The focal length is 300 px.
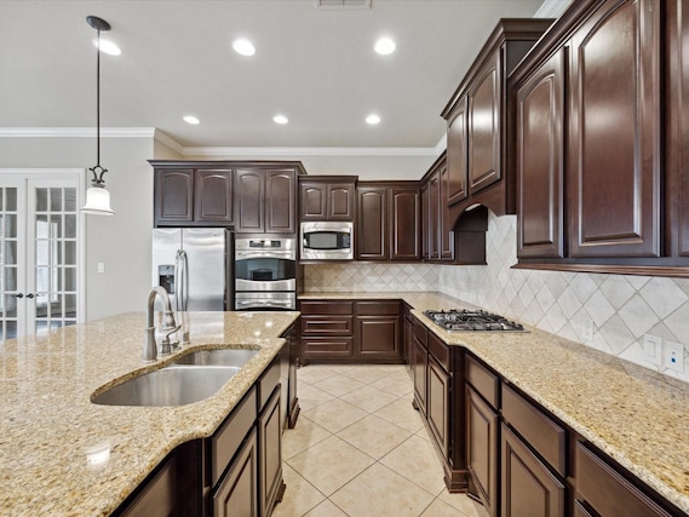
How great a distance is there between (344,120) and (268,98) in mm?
868

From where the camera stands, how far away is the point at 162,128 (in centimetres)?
376

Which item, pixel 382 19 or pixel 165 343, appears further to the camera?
pixel 382 19

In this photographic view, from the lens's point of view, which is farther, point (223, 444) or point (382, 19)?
point (382, 19)

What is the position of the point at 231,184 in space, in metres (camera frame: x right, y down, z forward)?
(-1.36, -0.89, 3.69)

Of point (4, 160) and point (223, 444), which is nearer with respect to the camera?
point (223, 444)

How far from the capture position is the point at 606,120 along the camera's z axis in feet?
3.32

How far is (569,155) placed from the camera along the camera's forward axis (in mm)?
1181

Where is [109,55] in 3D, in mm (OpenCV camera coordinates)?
(-1847, -1599, 2416)

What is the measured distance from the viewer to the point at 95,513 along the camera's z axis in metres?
0.51

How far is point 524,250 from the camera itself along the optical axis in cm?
147

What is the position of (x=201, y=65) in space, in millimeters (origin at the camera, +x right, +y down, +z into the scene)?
(-1177, -1586, 2525)

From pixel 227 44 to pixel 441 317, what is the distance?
2.55 m

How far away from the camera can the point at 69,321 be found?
3.82m

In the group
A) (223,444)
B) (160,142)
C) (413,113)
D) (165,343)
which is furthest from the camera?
(160,142)

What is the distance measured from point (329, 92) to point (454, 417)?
282 centimetres

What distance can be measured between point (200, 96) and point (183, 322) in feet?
7.37

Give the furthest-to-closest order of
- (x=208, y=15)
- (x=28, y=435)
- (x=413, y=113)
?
1. (x=413, y=113)
2. (x=208, y=15)
3. (x=28, y=435)

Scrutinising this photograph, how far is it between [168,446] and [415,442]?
1.96 meters

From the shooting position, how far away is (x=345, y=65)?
2.48 metres

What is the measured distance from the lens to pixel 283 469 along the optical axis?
1.95 m

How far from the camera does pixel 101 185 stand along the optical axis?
7.67ft

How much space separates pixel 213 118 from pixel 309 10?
1.94 meters
